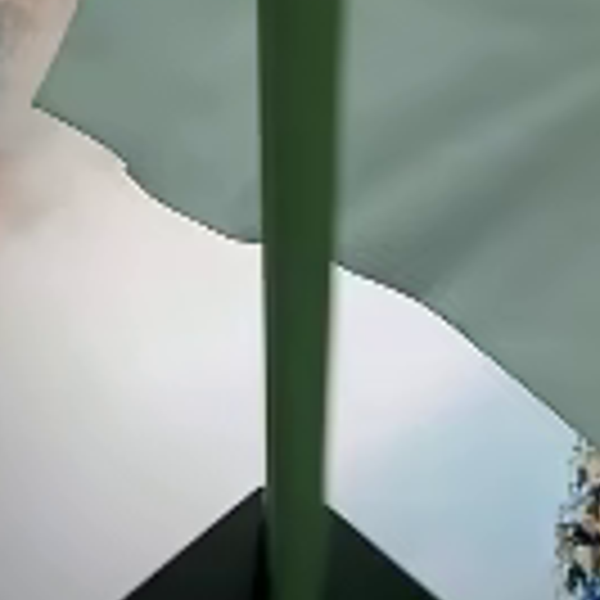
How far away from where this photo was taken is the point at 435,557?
49.3 cm

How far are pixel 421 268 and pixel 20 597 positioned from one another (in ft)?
0.833

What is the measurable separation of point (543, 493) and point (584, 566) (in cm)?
3.7

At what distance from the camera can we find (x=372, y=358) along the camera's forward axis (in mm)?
490

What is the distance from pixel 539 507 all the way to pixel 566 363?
0.217 ft

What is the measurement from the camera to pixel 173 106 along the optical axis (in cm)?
48.6

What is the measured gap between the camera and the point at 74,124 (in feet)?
1.631

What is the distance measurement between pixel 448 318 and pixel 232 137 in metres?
0.125

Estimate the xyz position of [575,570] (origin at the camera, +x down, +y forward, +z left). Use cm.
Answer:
(12.2, 48.5, -12.3)

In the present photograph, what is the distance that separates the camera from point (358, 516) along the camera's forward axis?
0.496m

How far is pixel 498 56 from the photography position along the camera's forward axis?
473 mm

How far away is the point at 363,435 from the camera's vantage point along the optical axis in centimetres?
49.3

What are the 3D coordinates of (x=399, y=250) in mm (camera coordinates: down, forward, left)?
(-22, 484, -44)

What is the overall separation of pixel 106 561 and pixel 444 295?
0.206 m

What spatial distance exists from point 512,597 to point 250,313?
17.6 centimetres

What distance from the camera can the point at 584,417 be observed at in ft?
1.575

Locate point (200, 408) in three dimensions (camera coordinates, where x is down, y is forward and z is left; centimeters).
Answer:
(5.1, 50.3, 4.6)

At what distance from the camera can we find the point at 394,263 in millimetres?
485
